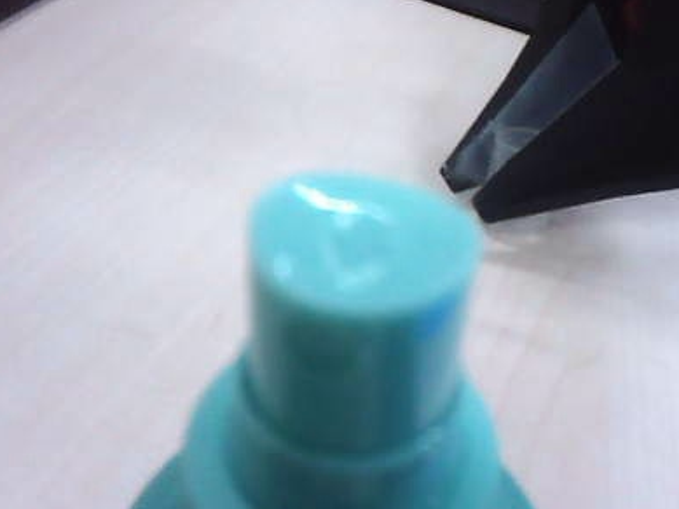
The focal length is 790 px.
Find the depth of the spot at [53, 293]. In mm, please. Roughly 192 mm.
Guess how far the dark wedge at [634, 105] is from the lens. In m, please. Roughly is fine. 0.21 m or so.
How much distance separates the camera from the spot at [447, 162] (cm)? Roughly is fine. Depth: 24 cm.
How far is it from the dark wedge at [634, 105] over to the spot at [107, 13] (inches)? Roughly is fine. About 7 in, straight-line.
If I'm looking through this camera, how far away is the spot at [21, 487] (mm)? Depth: 156 mm.
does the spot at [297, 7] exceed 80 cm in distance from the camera No.
